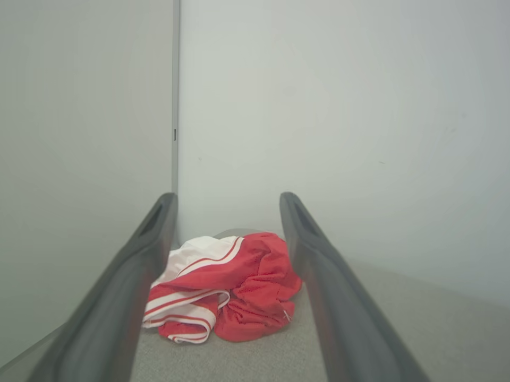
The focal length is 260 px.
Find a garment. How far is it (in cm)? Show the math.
Position in the image: (227, 289)
Edges: (218, 239), (225, 339)
Size in pixels = √((225 - 218)² + (339 - 239)²) = 100 px
True size ≈ 13.9 cm
Depth = focal length × true size / size in pixels = 260 × 13.9 / 100 = 36.1 cm
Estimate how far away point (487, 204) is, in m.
0.509
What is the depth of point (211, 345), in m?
0.300
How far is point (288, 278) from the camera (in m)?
0.334
